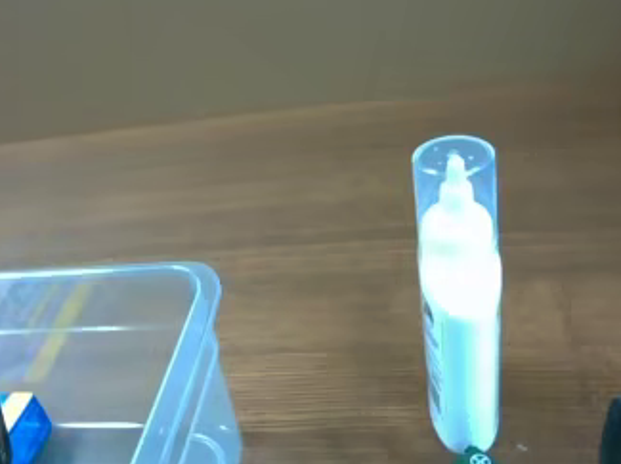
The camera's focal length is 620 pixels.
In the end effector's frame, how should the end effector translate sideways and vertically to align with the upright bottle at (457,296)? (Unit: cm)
4.7cm to the right; 5.0cm down.
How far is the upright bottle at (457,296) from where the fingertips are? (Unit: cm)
13.1cm.
